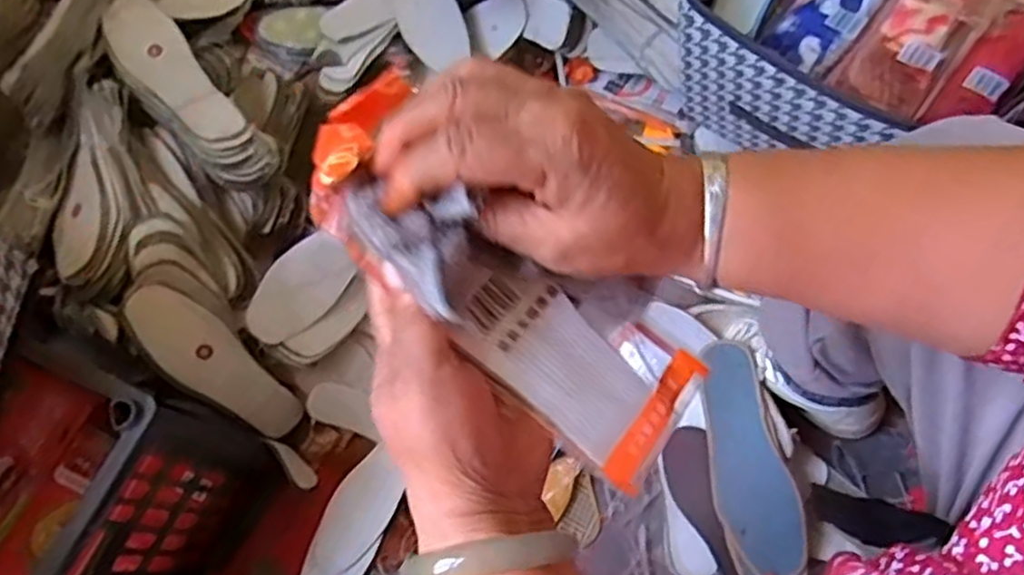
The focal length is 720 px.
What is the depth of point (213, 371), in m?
0.730
